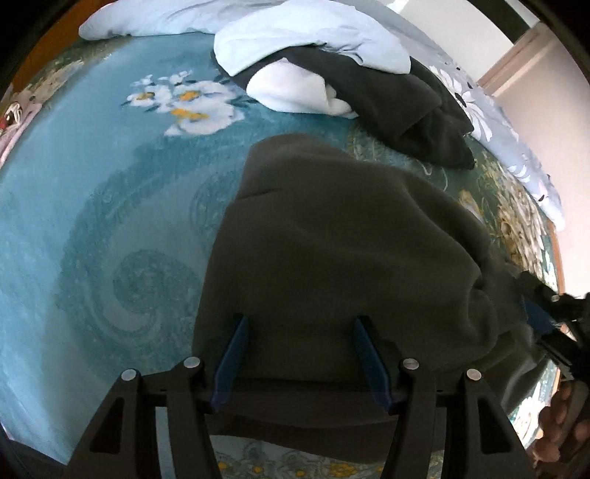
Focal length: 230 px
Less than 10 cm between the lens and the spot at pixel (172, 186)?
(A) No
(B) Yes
A

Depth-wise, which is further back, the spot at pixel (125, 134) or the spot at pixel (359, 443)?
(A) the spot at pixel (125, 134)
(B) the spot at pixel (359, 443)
A

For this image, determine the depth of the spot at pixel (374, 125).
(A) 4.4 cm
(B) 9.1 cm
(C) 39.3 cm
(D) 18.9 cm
D

